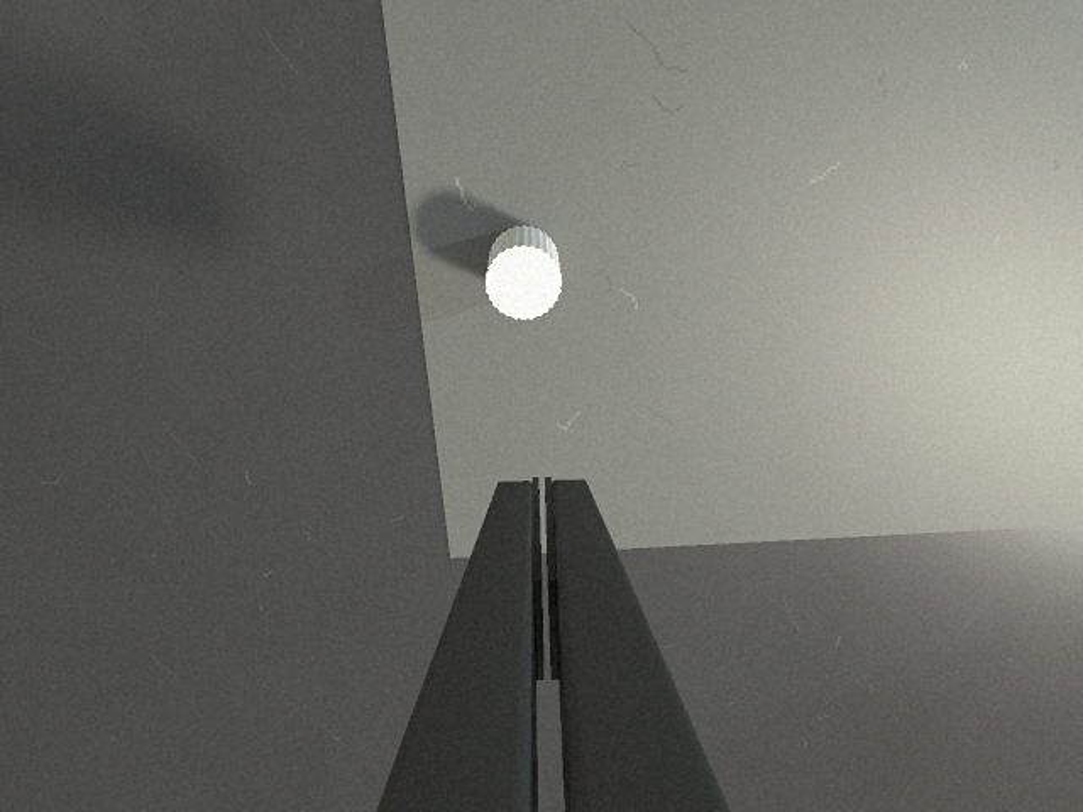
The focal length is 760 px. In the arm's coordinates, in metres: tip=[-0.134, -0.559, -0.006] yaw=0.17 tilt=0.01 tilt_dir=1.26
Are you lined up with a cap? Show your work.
Cap: pixel (523, 273)
Going straight down, the gripper lands at: (536, 340)
Gap right in the image ≈ -0.002 m
Gap up in the image ≈ 0.022 m
Image right, in the arm's axes = (cos(yaw), sin(yaw)) = (cos(0.17), sin(0.17)) = (0.986, 0.169)
Image up, in the arm's axes = (-sin(yaw), cos(yaw)) = (-0.169, 0.986)
Move = gap right × image right + gap up × image up = -0.002 × (0.986, 0.169) + 0.022 × (-0.169, 0.986) = (-0.006, 0.021) m
New position = tip + move = (-0.134, -0.559) + (-0.006, 0.021) = (-0.140, -0.538) m
Length of the move = √((-0.006)² + 0.021²) = 0.022 m
Lined up (within 0.02 m)? 0.022 ≥ 0.02, so no
